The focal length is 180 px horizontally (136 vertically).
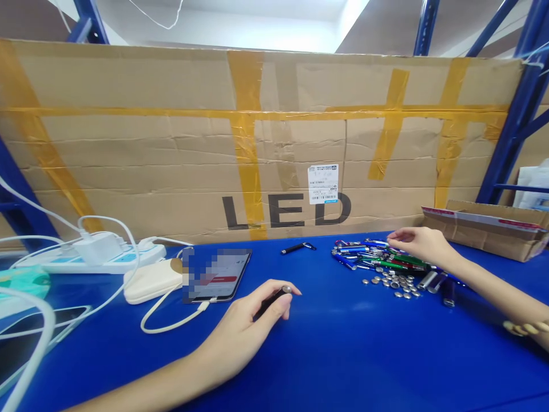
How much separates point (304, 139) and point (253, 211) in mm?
260

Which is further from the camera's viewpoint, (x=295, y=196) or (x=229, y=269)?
(x=295, y=196)

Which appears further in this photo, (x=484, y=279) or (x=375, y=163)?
(x=375, y=163)

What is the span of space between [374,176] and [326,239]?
24.8 cm

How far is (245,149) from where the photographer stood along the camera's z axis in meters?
0.406

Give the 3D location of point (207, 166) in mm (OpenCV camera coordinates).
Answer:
(-146, -117, 419)

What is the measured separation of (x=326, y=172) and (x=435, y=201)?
1.186ft

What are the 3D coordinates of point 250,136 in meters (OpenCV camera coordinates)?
(-0.049, -0.199, 0.398)

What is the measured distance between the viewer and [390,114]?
0.382 metres

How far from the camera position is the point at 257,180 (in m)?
0.440

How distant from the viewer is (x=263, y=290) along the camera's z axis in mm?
206

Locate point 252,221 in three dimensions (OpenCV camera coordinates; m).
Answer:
(-0.055, 0.053, 0.486)

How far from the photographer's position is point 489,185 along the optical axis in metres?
0.453

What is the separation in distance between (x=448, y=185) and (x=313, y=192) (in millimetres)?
402

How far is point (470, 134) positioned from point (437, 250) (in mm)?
440

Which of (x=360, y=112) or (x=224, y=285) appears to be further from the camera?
(x=360, y=112)

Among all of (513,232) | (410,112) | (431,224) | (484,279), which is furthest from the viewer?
(431,224)

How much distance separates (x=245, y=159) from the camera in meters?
0.416

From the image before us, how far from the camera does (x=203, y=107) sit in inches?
15.25

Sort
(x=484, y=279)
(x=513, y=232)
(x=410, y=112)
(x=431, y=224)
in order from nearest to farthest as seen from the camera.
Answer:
(x=484, y=279) < (x=513, y=232) < (x=410, y=112) < (x=431, y=224)

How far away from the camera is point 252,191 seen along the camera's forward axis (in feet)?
1.488

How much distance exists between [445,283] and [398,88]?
0.525 metres

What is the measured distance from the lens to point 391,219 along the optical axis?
490 millimetres
